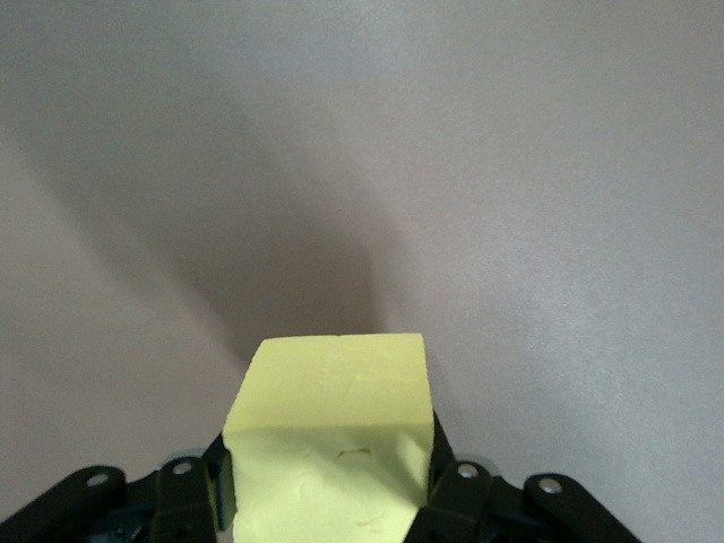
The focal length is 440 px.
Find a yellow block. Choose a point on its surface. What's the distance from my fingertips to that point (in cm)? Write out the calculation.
Where the fingertips would meet: pixel (338, 442), depth ≈ 16.4 cm
Yellow block: pixel (328, 430), depth ≈ 11.5 cm
Ahead = object depth - fingertip depth = 11.5 - 16.4 = -4.9 cm
Right of the fingertips ≈ 0.1 cm
Down from the fingertips ≈ -2.2 cm
Total distance = √(ahead² + right² + down²) = √((-4.9)² + 0.1² + (-2.2)²) = 5.4 cm
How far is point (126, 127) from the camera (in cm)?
19.9
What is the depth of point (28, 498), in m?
0.26
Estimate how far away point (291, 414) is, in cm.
12.1
